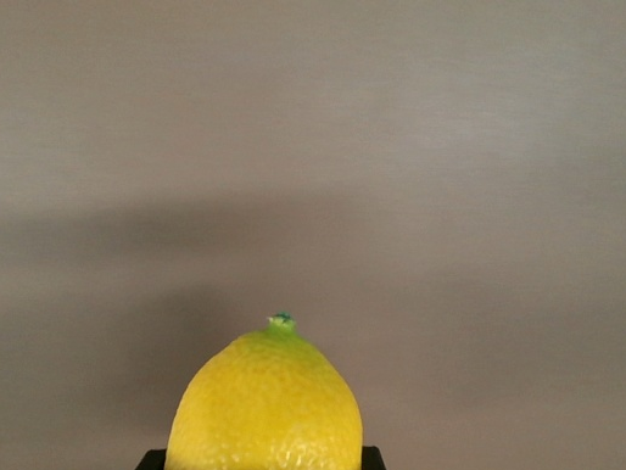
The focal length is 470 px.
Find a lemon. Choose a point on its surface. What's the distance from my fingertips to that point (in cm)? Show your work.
Where the fingertips would meet: at (263, 465), depth ≈ 16.4 cm
Lemon: at (262, 469), depth ≈ 11.7 cm
Ahead = object depth - fingertip depth = 11.7 - 16.4 = -4.7 cm
Right of the fingertips ≈ 0.3 cm
Down from the fingertips ≈ -1.6 cm
Straight-line distance = √(ahead² + right² + down²) = √((-4.7)² + 0.3² + (-1.6)²) = 5.0 cm
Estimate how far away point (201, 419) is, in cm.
12.9
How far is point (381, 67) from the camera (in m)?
0.242
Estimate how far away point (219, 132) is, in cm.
25.4
